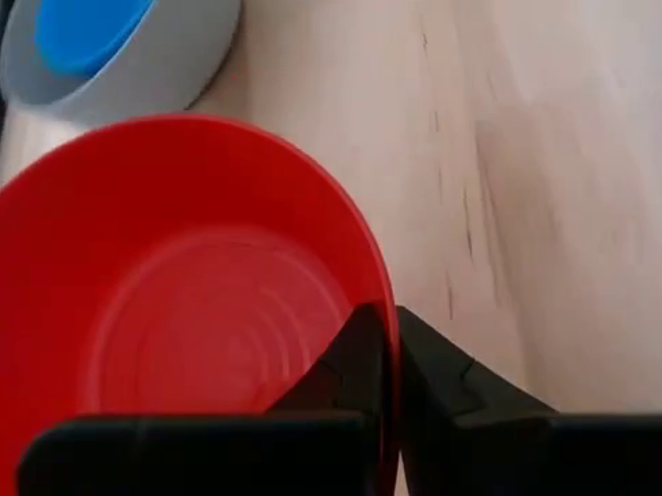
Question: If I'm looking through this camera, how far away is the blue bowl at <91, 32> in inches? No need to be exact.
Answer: 9

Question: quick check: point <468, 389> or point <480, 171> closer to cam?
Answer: point <468, 389>

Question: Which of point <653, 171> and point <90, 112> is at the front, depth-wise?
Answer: point <653, 171>

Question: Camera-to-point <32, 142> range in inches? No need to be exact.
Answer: 15

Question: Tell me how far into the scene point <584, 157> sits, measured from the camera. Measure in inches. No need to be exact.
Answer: 6

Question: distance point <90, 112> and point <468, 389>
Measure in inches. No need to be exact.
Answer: 10

